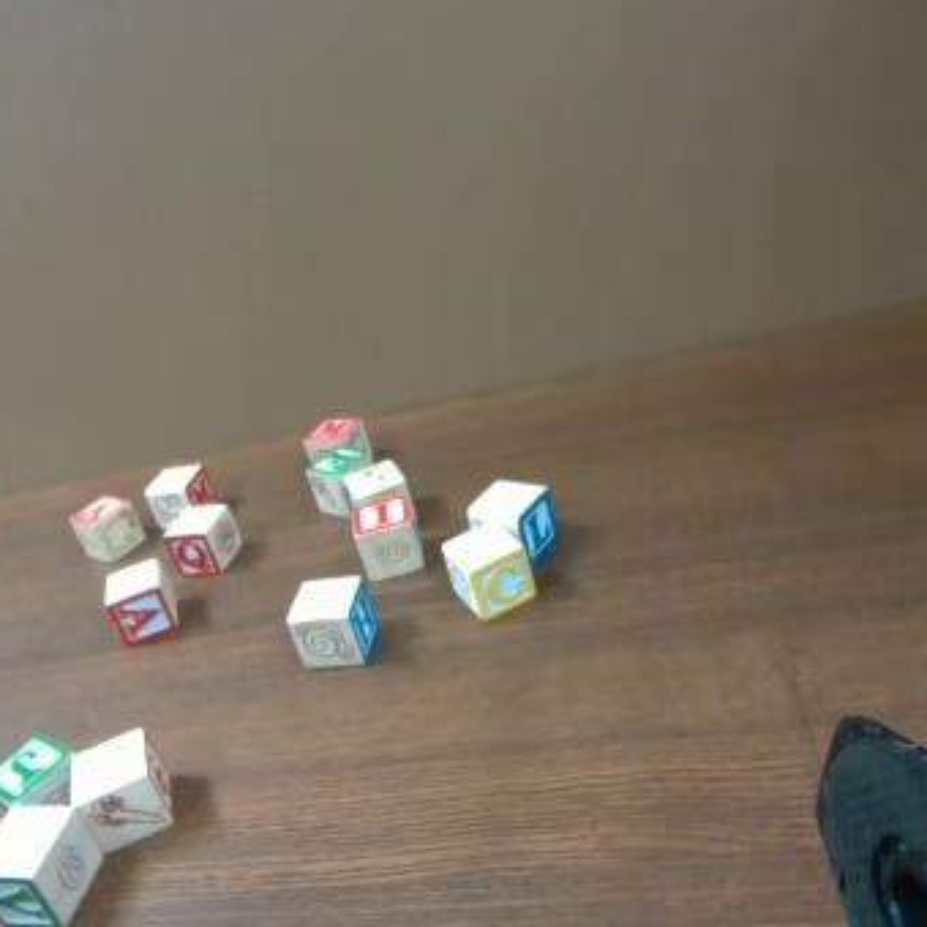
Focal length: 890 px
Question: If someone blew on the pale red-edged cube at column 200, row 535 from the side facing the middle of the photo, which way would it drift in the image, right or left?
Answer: Left

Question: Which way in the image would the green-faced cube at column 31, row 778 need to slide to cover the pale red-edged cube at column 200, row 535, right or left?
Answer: Right

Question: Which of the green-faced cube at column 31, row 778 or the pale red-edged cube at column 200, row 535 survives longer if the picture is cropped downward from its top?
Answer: The green-faced cube

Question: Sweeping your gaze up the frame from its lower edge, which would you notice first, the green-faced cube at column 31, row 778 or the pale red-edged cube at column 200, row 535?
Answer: The green-faced cube

